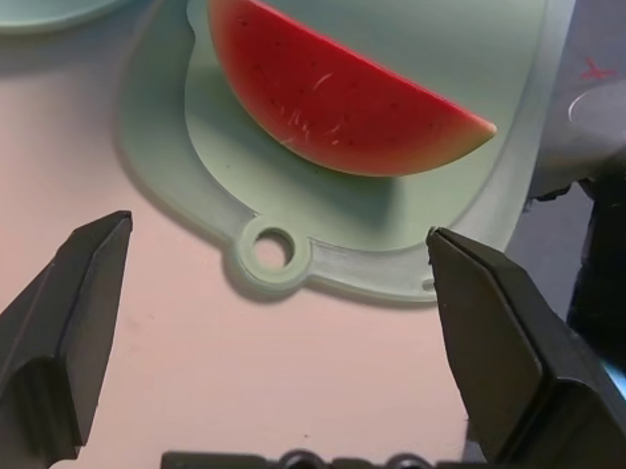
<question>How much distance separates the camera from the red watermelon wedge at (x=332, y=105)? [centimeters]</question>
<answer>19.9 cm</answer>
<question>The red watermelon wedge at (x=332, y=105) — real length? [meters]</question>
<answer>0.101 m</answer>
